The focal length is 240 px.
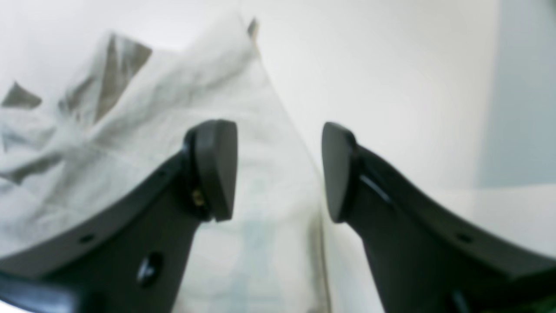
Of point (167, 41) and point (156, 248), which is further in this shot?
point (167, 41)

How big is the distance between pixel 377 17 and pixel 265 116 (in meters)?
0.14

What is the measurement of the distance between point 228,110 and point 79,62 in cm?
13.8

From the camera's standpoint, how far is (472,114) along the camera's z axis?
19.8 cm

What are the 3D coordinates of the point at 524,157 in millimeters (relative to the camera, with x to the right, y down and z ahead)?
(201, 1, 192)

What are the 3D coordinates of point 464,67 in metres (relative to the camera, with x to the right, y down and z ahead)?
(0.162, -0.078, 0.205)

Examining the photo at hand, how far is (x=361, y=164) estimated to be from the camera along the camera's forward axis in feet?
0.28

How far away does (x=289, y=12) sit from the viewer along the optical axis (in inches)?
8.39

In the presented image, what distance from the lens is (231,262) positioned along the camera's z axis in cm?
18.0

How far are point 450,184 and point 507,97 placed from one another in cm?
9.4

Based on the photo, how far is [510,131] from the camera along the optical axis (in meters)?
0.20

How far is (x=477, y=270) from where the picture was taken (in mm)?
45

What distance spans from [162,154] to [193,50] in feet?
0.30

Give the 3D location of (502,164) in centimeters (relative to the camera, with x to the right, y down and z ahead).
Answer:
(18.1, 0.7, 19.1)

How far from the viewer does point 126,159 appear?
7.65 inches

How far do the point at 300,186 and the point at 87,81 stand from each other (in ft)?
0.67

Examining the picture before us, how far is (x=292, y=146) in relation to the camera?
195mm

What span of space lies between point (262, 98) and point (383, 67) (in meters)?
0.11

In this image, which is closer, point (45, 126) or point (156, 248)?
point (156, 248)

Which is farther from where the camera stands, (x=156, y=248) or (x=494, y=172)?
(x=494, y=172)

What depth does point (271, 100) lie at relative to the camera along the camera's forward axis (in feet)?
0.66
